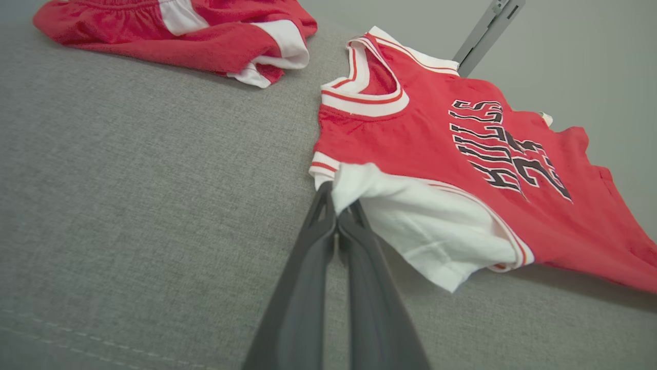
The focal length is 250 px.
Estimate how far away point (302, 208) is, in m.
0.16
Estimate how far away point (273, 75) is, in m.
0.22
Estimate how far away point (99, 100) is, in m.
0.15
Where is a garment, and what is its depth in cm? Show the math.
Location: (238, 39)
Endpoints: (61, 43), (305, 43)
Span in the image = 305 - 61 = 244 px
True span: about 18.0 cm
Distance = focal length * true span / span in the image = 250 * 18.0 / 244 = 18.4 cm
